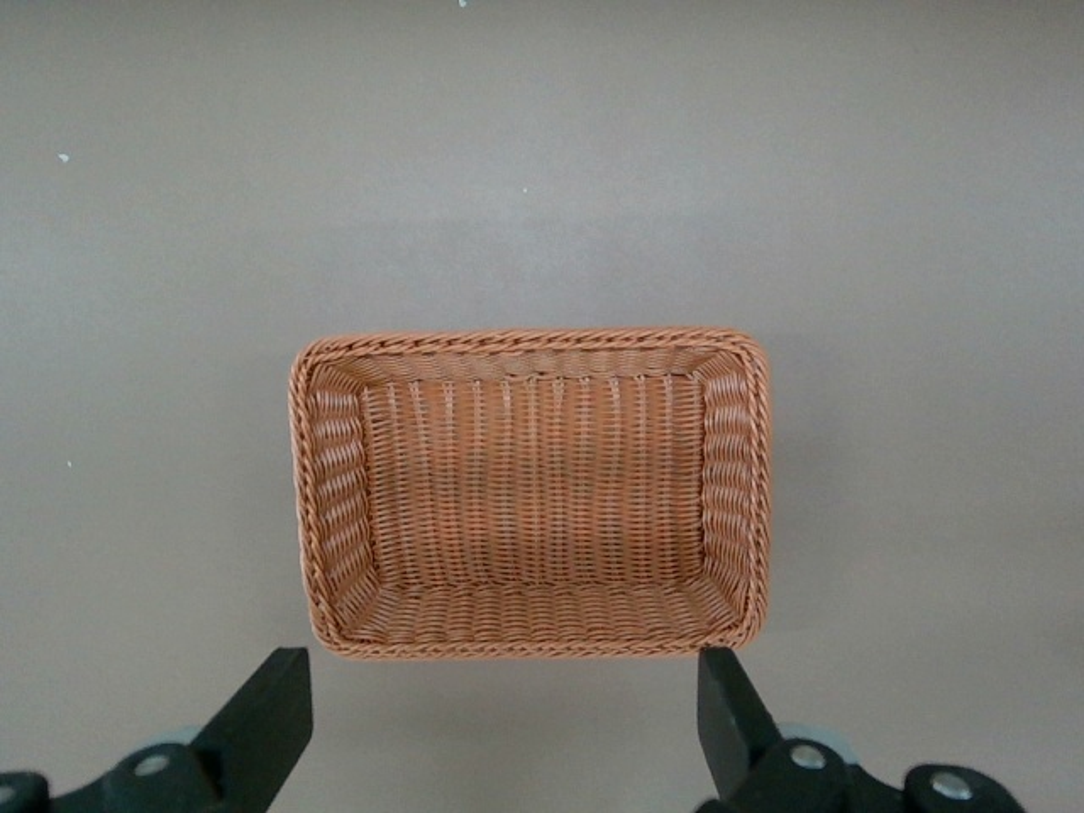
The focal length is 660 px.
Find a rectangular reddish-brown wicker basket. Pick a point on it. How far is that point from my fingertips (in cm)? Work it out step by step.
Where the fingertips would meet: at (506, 662), depth: about 16.4 cm
Rectangular reddish-brown wicker basket: at (517, 492), depth: about 53.4 cm
Ahead = object depth - fingertip depth = 53.4 - 16.4 = 37.0 cm
Right of the fingertips: about -1.4 cm
Down from the fingertips: about 0.1 cm
Distance = sqrt(ahead^2 + right^2 + down^2) = sqrt(37.0^2 + (-1.4)^2 + 0.1^2) = 37.0 cm
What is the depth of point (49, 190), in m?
0.515
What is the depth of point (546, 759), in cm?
56.4
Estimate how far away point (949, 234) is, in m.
0.513
